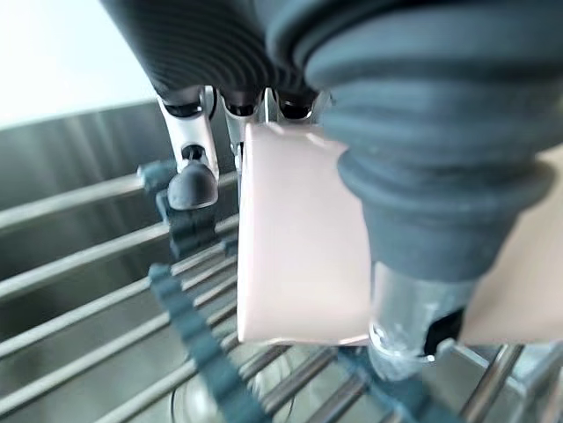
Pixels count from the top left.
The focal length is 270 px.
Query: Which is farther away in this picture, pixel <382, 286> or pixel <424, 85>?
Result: pixel <382, 286>
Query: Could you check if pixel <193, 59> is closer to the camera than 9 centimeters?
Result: yep
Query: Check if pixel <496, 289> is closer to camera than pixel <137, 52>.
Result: nope
